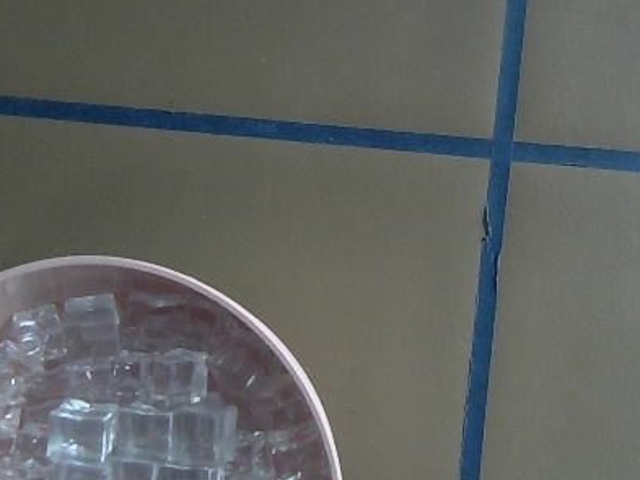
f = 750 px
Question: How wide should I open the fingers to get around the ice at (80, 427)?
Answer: Roughly 2.8 centimeters.

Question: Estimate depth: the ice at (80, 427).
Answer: Roughly 32.9 centimeters.

